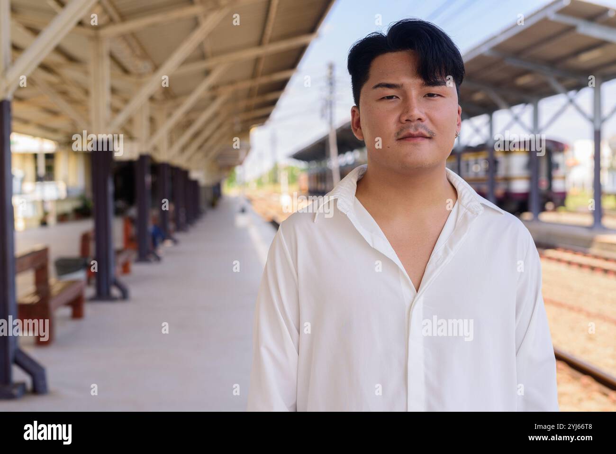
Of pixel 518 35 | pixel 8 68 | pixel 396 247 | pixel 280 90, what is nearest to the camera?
pixel 396 247

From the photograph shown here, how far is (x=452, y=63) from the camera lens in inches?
69.0

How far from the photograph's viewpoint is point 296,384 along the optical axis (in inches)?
71.2

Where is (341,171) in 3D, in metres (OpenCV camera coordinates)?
(1.64, -2.67, 30.94)

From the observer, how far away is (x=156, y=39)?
1155 cm

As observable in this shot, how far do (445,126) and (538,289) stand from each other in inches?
20.0

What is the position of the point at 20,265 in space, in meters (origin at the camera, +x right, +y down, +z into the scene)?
(-2.78, 0.38, 6.18)

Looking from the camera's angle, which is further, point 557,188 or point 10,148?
point 557,188

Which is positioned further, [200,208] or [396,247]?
[200,208]

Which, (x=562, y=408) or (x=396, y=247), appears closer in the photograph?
(x=396, y=247)

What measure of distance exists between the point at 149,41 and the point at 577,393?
948cm

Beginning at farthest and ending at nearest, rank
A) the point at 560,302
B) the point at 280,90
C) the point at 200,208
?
the point at 200,208 > the point at 280,90 > the point at 560,302

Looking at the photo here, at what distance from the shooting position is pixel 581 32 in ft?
36.9

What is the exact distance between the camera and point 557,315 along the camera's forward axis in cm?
830

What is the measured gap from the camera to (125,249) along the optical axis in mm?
11797

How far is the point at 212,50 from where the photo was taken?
12992 millimetres

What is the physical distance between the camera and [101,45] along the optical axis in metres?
8.91

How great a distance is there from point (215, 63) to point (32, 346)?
7574mm

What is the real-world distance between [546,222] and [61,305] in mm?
15484

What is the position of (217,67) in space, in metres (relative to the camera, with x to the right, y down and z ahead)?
(-1.90, -3.33, 13.34)

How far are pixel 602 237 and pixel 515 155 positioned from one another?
726 centimetres

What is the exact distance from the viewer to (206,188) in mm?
45219
